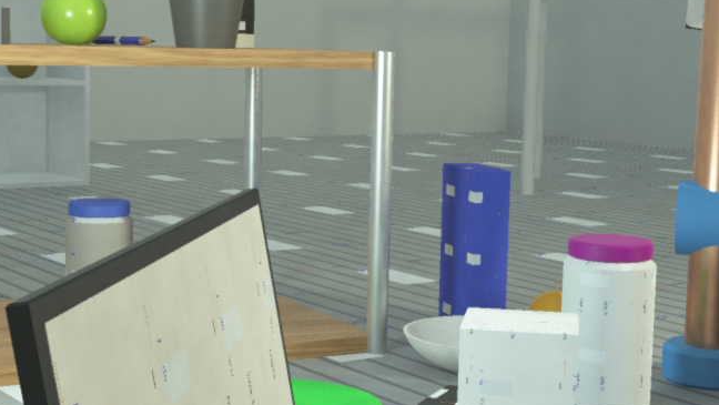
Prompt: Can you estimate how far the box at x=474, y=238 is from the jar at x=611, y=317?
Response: ~0.36 m.

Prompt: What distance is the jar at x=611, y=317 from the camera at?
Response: ~1.13 m.

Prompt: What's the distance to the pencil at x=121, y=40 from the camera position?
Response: ~1.47 m.

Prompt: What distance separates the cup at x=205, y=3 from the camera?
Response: ~1.33 m.

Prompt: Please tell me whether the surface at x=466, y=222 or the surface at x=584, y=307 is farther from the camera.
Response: The surface at x=466, y=222.

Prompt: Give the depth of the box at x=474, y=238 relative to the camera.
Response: ~1.48 m.

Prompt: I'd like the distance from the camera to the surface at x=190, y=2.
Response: ~1.33 m.

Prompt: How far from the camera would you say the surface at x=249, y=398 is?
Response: ~0.69 m.

